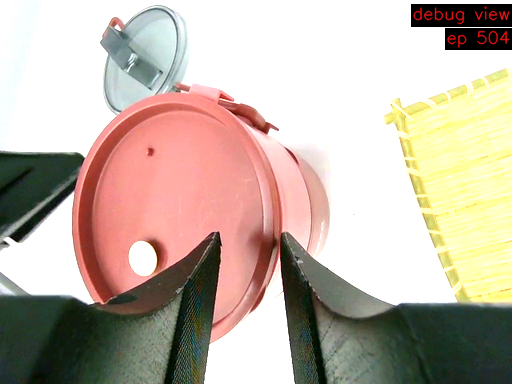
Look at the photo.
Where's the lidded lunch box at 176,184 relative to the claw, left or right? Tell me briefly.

I'd say left.

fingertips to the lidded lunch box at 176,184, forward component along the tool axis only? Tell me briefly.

44mm in the pointing direction.

